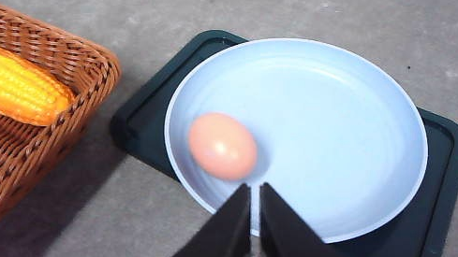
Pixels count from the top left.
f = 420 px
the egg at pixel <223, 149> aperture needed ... 54mm.
